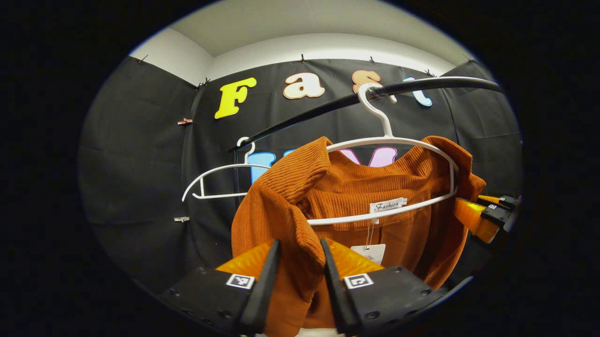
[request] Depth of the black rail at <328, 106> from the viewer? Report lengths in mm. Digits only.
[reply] 216
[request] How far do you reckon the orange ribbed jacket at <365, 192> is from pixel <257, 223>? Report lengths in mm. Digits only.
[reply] 140
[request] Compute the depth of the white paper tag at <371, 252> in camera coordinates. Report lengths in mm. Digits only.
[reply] 174
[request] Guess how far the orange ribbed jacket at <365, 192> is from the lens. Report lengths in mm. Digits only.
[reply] 182
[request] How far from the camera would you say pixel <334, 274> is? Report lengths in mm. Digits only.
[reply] 68
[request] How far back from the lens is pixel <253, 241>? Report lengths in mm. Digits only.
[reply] 135
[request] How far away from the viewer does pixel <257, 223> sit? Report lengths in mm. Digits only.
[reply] 139
